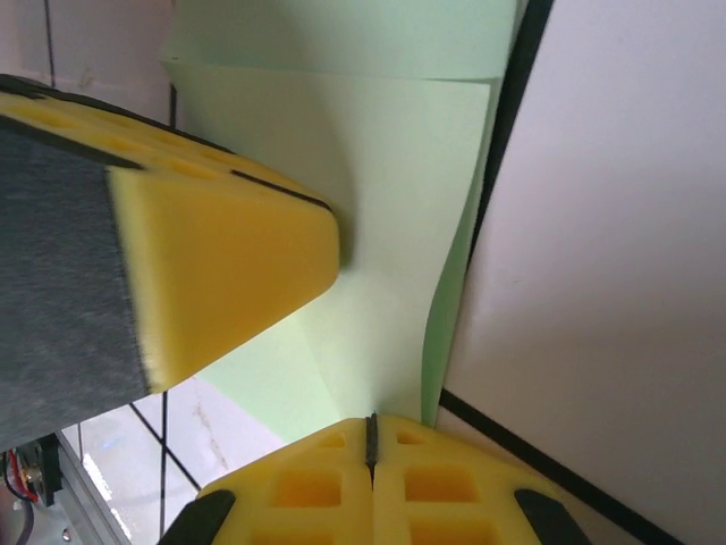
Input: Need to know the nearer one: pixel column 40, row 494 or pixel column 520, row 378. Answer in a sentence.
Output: Pixel column 520, row 378 is closest.
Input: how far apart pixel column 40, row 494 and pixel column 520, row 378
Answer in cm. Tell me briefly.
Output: Close to 40.4 cm.
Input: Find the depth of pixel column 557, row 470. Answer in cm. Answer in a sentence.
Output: It's 7.4 cm away.
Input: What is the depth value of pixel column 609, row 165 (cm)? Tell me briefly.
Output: About 6.1 cm from the camera.
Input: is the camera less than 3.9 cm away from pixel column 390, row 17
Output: no
